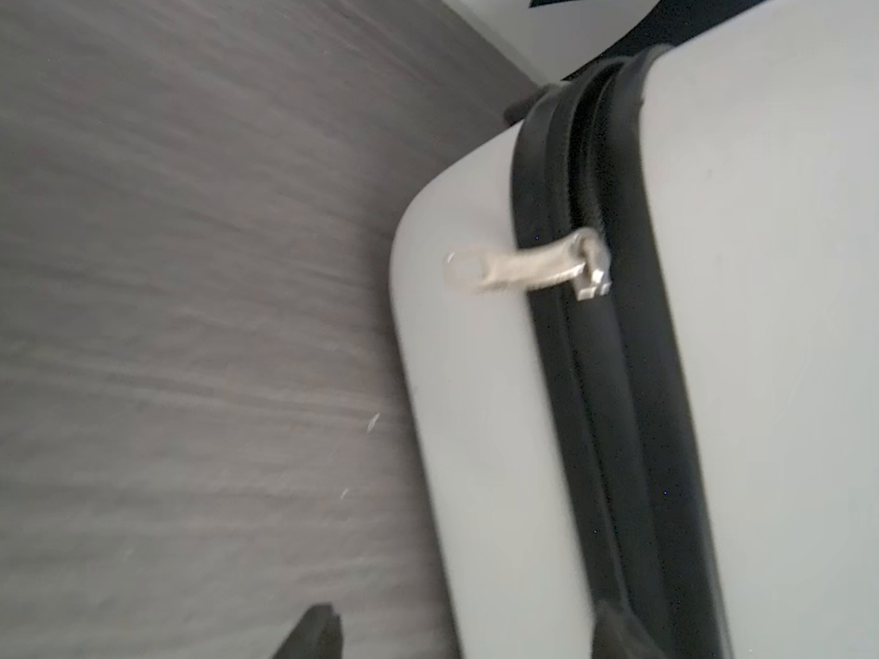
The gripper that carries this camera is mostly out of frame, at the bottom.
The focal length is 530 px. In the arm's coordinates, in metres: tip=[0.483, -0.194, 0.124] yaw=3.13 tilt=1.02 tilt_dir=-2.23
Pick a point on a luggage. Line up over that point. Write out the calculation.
Luggage: pixel (875, 372)
Going straight down, the gripper lands at: (452, 644)
Offset right in the image ≈ 0.071 m
Offset up in the image ≈ 0.047 m
Image right, in the arm's axes = (cos(yaw), sin(yaw)) = (cos(3.13), sin(3.13)) = (-1.000, 0.012)
Image up, in the arm's axes = (-sin(yaw), cos(yaw)) = (-0.012, -1.000)
Move = offset right · image right + offset up · image up = 0.071 · (-1.000, 0.012) + 0.047 · (-0.012, -1.000) = (-0.072, -0.046) m
Goal = tip + move = (0.483, -0.194) + (-0.072, -0.046) = (0.411, -0.240) m
Distance to move = √((-0.072)² + (-0.046)²) = 0.085 m
Already lined up (within 0.02 m)? 0.085 ≥ 0.02, so no
